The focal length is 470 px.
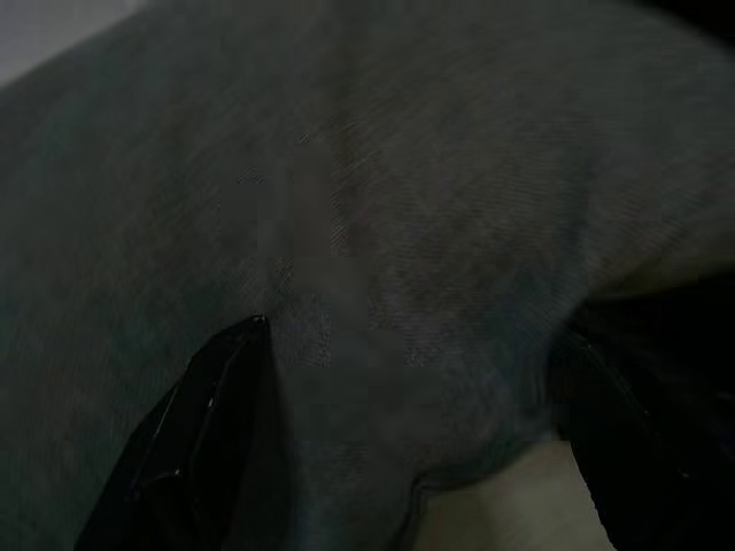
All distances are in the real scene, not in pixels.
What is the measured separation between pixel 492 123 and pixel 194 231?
2.85 inches

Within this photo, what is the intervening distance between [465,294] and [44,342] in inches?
3.77

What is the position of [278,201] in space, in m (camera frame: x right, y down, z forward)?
(-0.020, -0.016, 0.107)

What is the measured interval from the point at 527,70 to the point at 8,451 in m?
0.143

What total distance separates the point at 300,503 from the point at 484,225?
0.246 feet

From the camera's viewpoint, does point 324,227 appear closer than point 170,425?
No

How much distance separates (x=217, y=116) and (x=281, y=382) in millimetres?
66

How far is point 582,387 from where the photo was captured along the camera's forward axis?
0.089m

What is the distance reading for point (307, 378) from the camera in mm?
106

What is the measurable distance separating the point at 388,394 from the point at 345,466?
0.019 meters

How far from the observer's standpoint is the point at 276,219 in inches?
4.20

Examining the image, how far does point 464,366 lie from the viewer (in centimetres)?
10.2

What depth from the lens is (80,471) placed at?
0.325 ft

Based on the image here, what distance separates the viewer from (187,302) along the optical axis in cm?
10.6

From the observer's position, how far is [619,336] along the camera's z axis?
0.087 meters

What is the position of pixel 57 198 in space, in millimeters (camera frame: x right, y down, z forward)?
(-77, -18, 115)

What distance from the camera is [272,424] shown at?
0.103 metres

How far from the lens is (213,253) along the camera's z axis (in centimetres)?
10.8

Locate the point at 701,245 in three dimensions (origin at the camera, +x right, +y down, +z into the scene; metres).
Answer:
(0.071, -0.005, 0.097)
